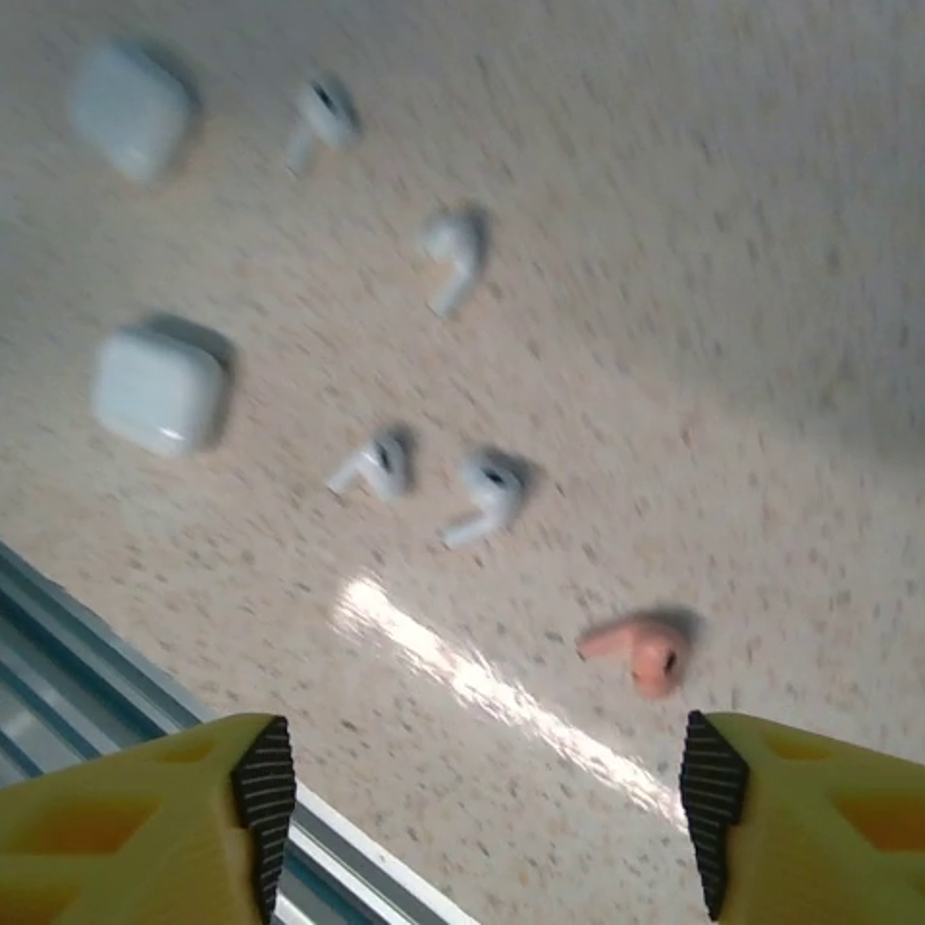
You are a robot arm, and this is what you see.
[INFO] gripper line to the white earbud at (324, 105), vertical (wrist cam): up 2.8 in
[INFO] the white earbud at (324, 105) left or right of hand: left
